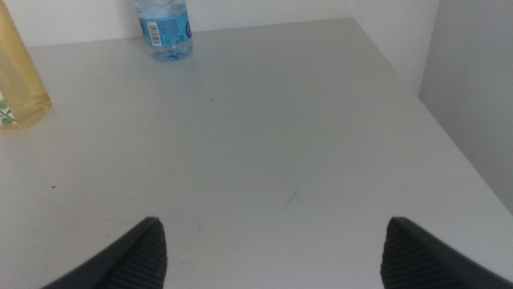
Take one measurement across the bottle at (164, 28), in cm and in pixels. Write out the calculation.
Actual size: about 6.5 cm
Edge pixels: (142, 33), (189, 23)
Apparent size = sqrt((189 - 142)^2 + (33 - 23)^2) = 48 px
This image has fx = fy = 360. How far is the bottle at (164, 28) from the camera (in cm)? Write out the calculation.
Depth = focal length * actual size / apparent size = 360 * 6.5 / 48 = 48.8 cm
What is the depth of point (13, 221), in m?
0.298
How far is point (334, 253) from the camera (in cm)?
25.4
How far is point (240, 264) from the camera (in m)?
0.253
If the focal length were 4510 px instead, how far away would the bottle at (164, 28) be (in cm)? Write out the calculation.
Depth = focal length * actual size / apparent size = 4510 * 6.5 / 48 = 610.7 cm
